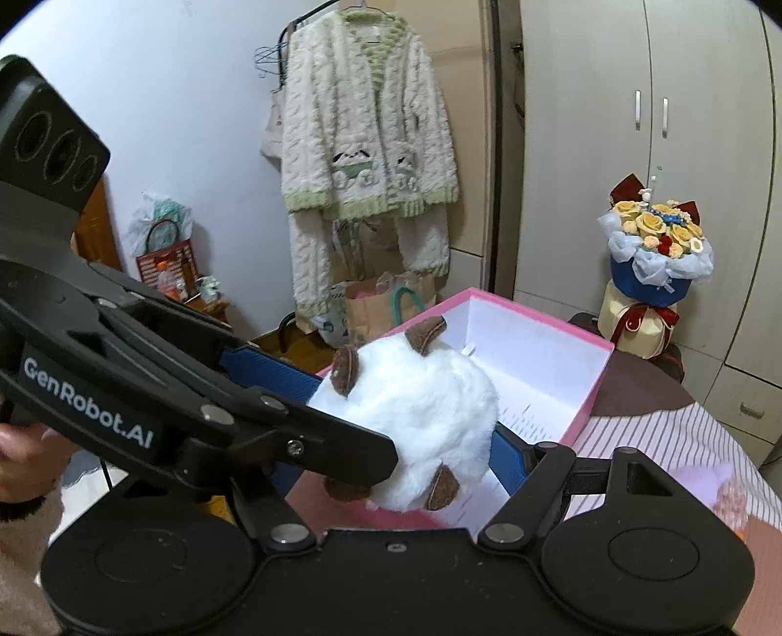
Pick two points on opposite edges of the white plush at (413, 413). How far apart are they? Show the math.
Real size ≈ 6.6 cm
Opposite edges: (368, 344), (463, 491)
Size in pixels = √((463 - 368)² + (491 - 344)²) = 175 px
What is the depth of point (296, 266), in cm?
103.4
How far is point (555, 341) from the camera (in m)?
0.41
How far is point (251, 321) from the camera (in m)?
1.59
